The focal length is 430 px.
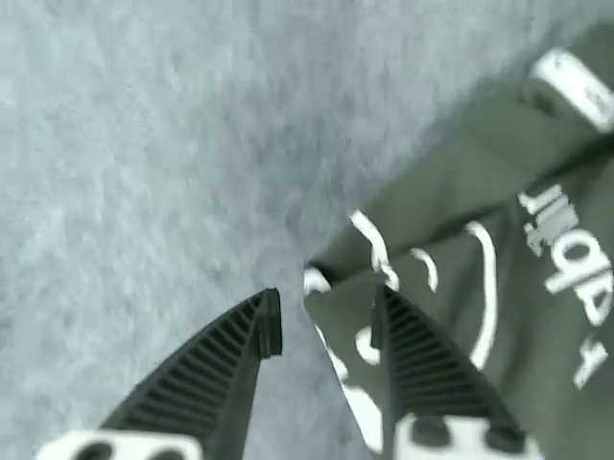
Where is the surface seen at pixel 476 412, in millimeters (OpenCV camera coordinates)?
(32, 34, 81)

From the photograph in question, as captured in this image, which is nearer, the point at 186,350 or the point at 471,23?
the point at 186,350

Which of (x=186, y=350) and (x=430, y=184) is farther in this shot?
(x=430, y=184)

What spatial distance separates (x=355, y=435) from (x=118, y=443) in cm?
12.6

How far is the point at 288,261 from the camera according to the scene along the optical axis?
0.184 metres

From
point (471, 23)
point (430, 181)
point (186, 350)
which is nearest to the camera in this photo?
point (186, 350)

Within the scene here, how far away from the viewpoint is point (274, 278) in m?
0.184

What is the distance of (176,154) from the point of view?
0.190m

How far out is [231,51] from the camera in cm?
19.0

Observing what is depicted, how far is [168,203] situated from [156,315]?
49 mm

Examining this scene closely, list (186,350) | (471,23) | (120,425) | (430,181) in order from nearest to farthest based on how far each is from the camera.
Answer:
(120,425) < (186,350) < (430,181) < (471,23)

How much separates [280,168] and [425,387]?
0.120 m

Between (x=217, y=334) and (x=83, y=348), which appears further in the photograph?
(x=83, y=348)

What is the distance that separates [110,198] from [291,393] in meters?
0.115

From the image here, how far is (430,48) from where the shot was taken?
0.599 ft

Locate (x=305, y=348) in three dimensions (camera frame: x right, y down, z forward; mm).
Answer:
(0, 49, 181)

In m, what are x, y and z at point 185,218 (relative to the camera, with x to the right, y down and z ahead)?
(-0.052, -0.005, 0.189)

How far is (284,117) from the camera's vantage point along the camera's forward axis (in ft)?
0.613

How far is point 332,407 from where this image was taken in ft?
0.585

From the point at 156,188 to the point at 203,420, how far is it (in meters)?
0.130

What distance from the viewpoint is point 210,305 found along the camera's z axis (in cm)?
18.6

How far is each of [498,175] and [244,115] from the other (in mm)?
106

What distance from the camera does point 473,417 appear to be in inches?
3.14
